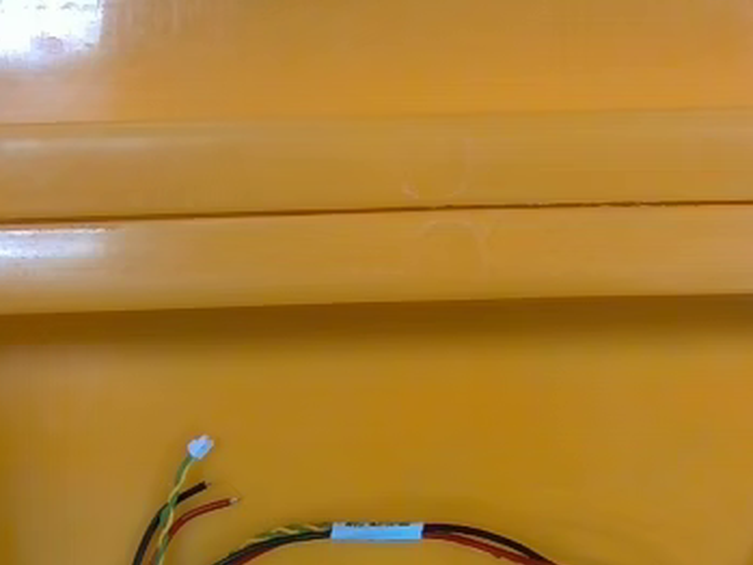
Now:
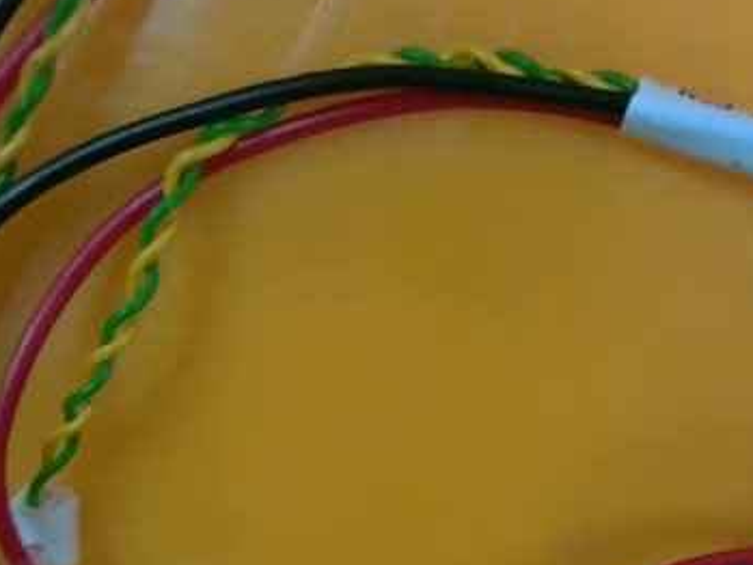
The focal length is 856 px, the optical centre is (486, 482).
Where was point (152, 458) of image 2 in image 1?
out of view
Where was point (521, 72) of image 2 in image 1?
[295, 531]
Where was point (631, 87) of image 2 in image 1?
[331, 527]
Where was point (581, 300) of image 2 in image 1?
out of view
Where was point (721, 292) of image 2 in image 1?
out of view
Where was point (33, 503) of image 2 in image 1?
out of view
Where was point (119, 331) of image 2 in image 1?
out of view
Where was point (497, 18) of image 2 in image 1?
[285, 517]
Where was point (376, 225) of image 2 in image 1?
out of view
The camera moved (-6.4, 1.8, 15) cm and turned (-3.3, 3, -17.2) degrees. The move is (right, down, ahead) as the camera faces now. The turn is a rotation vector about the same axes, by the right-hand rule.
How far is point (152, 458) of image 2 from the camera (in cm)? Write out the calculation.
Same point in image 1: out of view, so can't triangulate
Depth ≈ 8.4 cm
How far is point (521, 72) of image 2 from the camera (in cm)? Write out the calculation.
Same point in image 1: (295, 531)
Lens distortion: small
Corrected for the turn = (295, 531) rotated by (3.3, -3, 17.2) degrees = (249, 417)
Shift in y = 417 - 72 = 345 px
Pixels from centre = 417 - 482 = -65 px
Depth = (focal length · move down - pixels from centre · move ahead) / shift = (856 · 1.8 - (-65) · 15) / 345 = (1540.8 - (-975)) / 345 = 2515.8 / 345 = 7.3 cm
